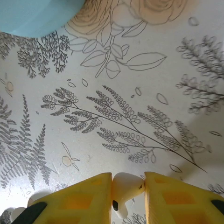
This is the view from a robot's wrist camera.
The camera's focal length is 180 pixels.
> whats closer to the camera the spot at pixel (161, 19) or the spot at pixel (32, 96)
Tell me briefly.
The spot at pixel (161, 19) is in front.
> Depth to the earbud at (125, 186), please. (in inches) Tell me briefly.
The earbud at (125, 186) sits about 3.5 inches away.
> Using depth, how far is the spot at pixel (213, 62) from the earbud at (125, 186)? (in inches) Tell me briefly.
That's roughly 2.8 inches.
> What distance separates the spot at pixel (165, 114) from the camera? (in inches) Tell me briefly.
3.5 inches or so.
